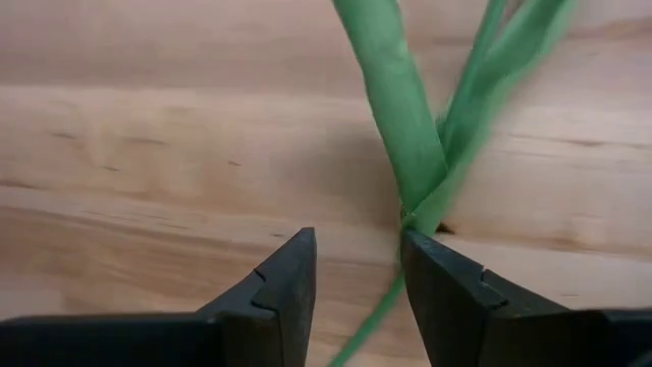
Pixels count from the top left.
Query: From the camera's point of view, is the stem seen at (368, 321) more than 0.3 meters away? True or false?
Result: false
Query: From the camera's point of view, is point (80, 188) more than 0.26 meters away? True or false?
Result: false
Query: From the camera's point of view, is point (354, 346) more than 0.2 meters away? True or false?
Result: false
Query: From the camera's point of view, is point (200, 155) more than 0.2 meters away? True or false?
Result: false
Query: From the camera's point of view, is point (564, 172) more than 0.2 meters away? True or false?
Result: false
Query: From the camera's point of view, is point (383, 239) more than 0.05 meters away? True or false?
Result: true
